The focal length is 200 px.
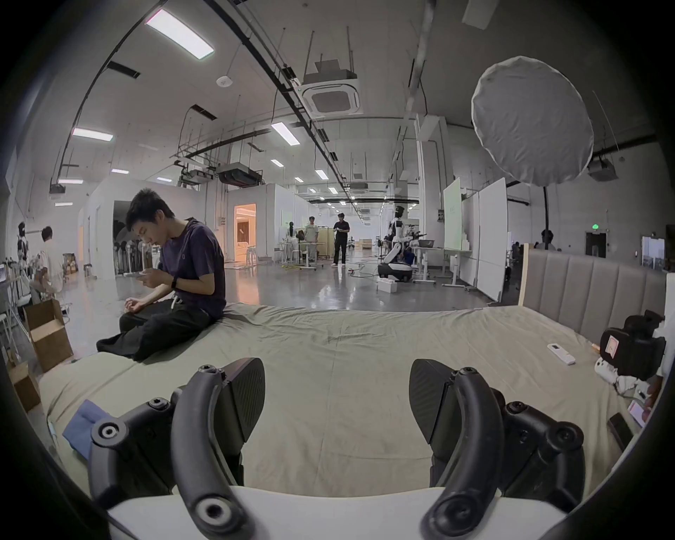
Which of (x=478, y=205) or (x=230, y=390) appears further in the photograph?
(x=478, y=205)

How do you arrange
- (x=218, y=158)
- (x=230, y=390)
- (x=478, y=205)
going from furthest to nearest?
(x=218, y=158)
(x=478, y=205)
(x=230, y=390)

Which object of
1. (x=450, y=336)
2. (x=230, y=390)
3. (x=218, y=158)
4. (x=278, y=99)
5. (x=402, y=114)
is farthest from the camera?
(x=218, y=158)

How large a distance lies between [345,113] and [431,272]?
4.21 meters

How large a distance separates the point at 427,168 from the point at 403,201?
1522mm

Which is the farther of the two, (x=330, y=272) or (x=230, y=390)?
(x=330, y=272)

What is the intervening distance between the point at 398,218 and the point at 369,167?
4098mm

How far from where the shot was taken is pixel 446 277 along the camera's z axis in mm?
4347

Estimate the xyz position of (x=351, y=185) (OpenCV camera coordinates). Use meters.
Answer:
(0.495, -3.183, 7.028)

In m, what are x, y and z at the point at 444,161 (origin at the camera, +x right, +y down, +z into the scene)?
(3.323, -3.415, 5.090)

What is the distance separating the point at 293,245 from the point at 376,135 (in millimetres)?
4764

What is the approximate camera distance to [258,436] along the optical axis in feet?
0.89

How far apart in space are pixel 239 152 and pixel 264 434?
8043 mm

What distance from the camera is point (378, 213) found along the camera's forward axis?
6.82 metres

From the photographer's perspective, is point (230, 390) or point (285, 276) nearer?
point (230, 390)

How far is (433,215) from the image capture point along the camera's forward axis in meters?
5.30

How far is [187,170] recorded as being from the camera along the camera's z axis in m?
5.08

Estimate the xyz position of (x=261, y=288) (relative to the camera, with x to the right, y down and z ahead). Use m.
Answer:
(-1.414, 0.335, 3.552)

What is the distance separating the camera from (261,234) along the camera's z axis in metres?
6.88

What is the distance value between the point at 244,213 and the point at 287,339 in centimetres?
750.3

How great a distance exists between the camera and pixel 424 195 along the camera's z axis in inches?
210.06

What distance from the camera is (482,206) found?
2740mm

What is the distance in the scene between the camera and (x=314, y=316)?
0.92 m
